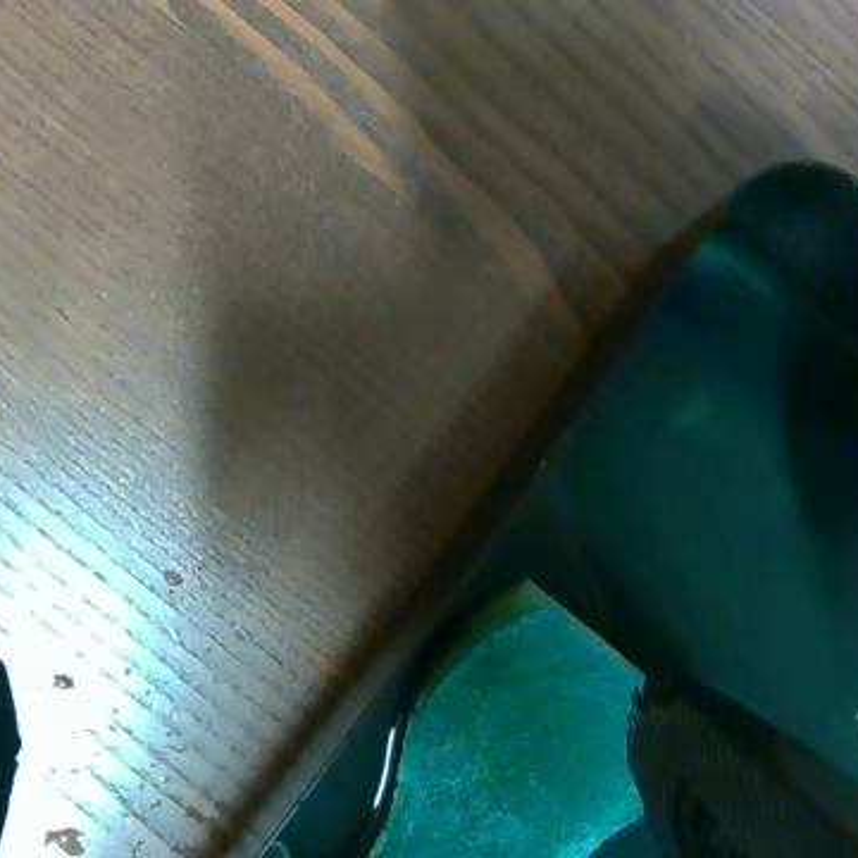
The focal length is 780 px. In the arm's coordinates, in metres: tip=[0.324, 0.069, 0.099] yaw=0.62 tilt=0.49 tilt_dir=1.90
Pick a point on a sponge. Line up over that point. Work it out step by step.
Sponge: at (511, 718)
Going straight down, the gripper lands at: (258, 562)
Error right in the image ≈ 0.058 m
Error up in the image ≈ -0.033 m
Image right, in the arm's axes = (cos(yaw), sin(yaw)) = (cos(0.62), sin(0.62)) = (0.814, 0.581)
Image up, in the arm's axes = (-sin(yaw), cos(yaw)) = (-0.581, 0.814)
Move = error right × image right + error up × image up = 0.058 × (0.814, 0.581) + (-0.033) × (-0.581, 0.814) = (0.066, 0.007) m
New position = tip + move = (0.324, 0.069) + (0.066, 0.007) = (0.390, 0.076) m
Distance to move = √(0.066² + 0.007²) = 0.066 m
Lined up before moving (within 0.02 m)? 0.066 ≥ 0.02, so no
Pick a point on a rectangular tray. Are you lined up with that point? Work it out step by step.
Rectangular tray: at (749, 430)
Going straight down, the gripper lands at: (258, 562)
Error right in the image ≈ 0.140 m
Error up in the image ≈ 0.036 m
Image right, in the arm's axes = (cos(yaw), sin(yaw)) = (cos(0.62), sin(0.62)) = (0.814, 0.581)
Image up, in the arm's axes = (-sin(yaw), cos(yaw)) = (-0.581, 0.814)
Move = error right × image right + error up × image up = 0.140 × (0.814, 0.581) + 0.036 × (-0.581, 0.814) = (0.093, 0.111) m
New position = tip + move = (0.324, 0.069) + (0.093, 0.111) = (0.417, 0.180) m
Distance to move = √(0.093² + 0.111²) = 0.145 m
Lined up (within 0.02 m)? 0.145 ≥ 0.02, so no
